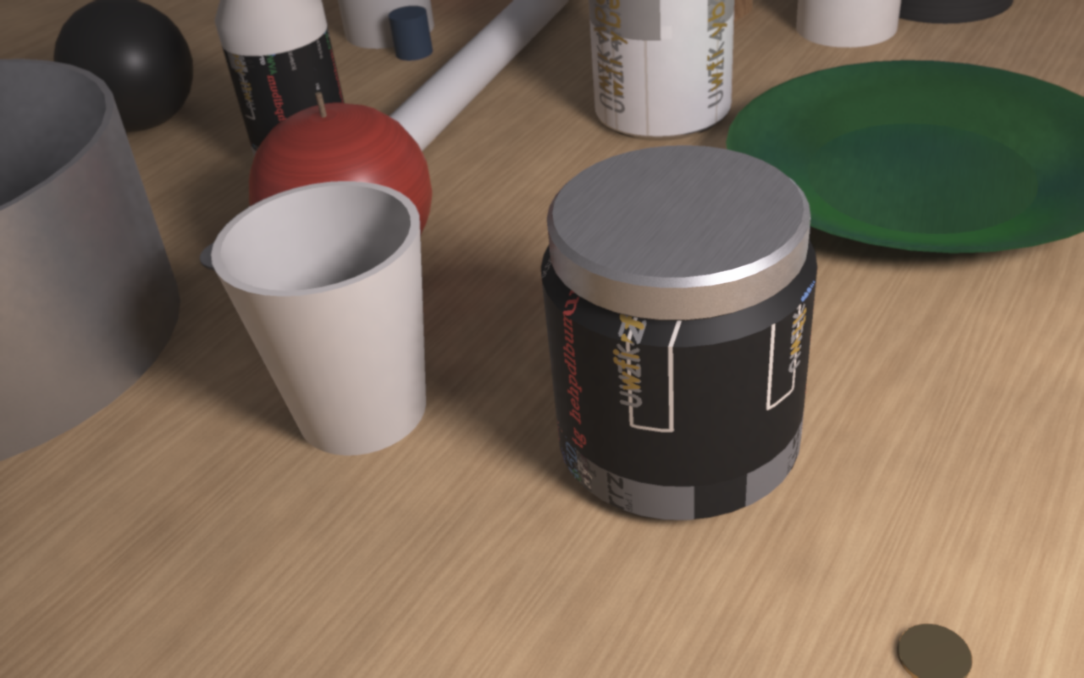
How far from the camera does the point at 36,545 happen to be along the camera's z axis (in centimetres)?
35.9

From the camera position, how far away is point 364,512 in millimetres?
357

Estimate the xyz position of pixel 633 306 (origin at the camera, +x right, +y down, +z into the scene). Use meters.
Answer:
(0.026, -0.009, 0.289)

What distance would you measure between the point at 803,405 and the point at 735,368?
53 millimetres

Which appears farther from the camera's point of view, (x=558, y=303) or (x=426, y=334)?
(x=426, y=334)

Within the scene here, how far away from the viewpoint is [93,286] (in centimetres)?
39.3

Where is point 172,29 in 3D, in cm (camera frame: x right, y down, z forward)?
(-20.8, -17.4, 58.3)

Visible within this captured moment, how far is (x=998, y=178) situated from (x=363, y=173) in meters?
0.29

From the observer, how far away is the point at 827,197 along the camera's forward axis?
48.1cm

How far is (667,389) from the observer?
30.0cm

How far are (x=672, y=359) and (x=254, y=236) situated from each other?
6.44 inches

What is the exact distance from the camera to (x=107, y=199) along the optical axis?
1.296 feet

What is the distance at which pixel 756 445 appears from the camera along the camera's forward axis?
1.052ft

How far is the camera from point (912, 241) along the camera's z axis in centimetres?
43.0

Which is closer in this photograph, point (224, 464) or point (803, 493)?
point (803, 493)

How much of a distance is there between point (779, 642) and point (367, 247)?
20.0 cm

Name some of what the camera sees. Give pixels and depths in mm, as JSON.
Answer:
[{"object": "cup", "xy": [338, 330], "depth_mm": 334}, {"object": "plate", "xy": [926, 153], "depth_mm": 504}]

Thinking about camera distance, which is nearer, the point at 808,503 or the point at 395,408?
the point at 808,503
